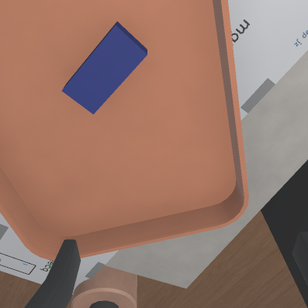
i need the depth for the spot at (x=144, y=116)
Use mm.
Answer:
roughly 279mm
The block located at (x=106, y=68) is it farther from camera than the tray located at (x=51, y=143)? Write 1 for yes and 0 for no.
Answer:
0
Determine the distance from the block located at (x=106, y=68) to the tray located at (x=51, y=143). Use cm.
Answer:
roughly 10.1cm
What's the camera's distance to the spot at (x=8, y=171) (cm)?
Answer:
roughly 30.8cm
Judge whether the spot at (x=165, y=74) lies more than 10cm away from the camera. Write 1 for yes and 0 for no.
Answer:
1
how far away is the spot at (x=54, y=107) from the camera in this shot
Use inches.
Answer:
roughly 10.7in
